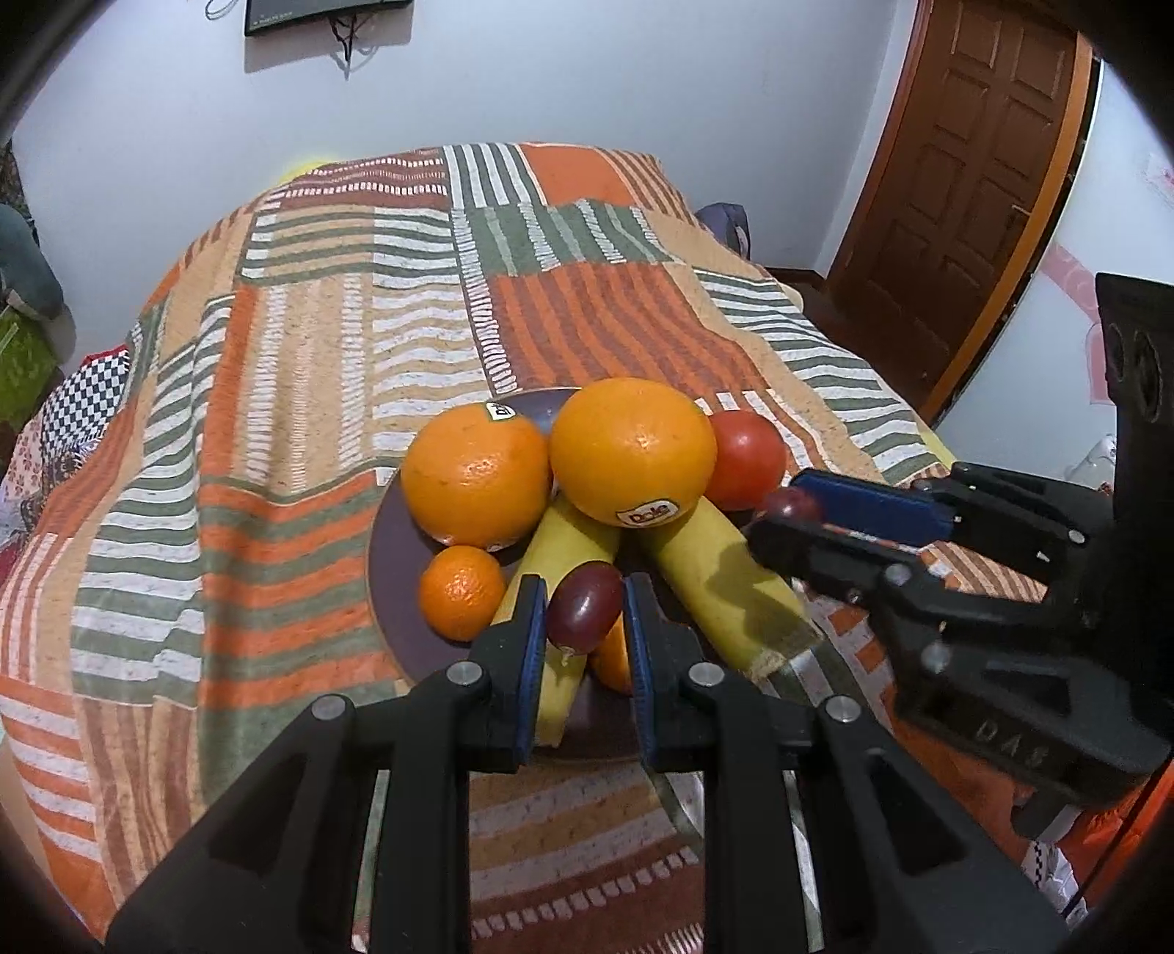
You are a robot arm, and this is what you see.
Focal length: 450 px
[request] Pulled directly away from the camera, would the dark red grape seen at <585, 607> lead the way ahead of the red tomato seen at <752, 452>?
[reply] no
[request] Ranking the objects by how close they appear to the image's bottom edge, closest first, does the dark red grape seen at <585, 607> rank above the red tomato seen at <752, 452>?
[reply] yes
